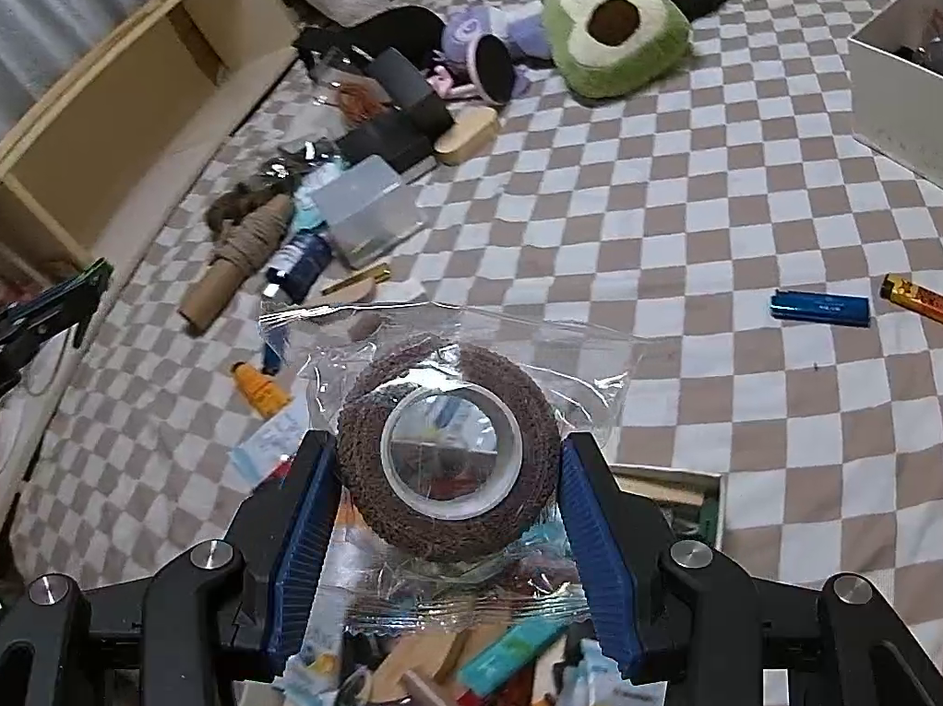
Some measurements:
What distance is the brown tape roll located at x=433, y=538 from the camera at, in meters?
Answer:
Its depth is about 0.111 meters.
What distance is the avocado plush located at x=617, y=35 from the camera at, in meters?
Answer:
Its depth is about 0.580 meters.
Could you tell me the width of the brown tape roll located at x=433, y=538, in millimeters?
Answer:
Somewhere near 46 millimeters.
